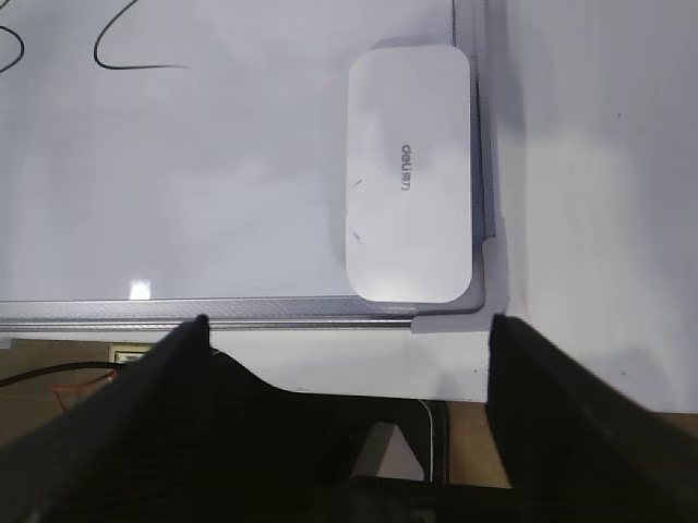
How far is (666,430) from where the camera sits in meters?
0.074

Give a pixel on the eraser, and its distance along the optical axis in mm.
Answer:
(409, 192), 265 mm

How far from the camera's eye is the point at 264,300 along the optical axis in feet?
1.022

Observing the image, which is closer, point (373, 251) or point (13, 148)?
point (373, 251)

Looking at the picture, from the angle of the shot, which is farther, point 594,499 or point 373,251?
point 373,251

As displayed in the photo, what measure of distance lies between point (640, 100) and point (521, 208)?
8.5 centimetres

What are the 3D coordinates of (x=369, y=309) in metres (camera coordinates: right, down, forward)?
(0.010, 0.038, 0.297)

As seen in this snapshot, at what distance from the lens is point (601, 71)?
11.63 inches

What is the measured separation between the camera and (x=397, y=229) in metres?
0.266

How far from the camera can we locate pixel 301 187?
315 millimetres

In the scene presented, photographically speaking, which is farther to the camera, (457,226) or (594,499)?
(457,226)

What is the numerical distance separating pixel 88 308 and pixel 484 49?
0.917ft

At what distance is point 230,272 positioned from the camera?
317mm

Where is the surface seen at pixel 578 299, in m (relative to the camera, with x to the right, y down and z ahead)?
(0.121, 0.031, 0.287)

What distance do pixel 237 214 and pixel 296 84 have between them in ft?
0.281

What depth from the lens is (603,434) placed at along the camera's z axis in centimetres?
7.4

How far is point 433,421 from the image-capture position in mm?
304

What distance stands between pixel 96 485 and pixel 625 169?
0.292 metres
